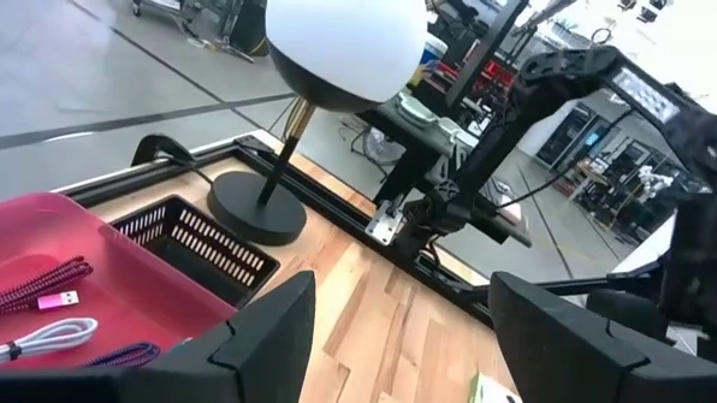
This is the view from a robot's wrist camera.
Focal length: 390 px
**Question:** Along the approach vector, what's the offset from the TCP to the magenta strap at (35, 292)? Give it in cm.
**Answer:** 23.8 centimetres from the fingertips.

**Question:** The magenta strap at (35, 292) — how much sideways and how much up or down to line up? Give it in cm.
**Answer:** Slide 34.3 centimetres to the left and 14.3 centimetres down.

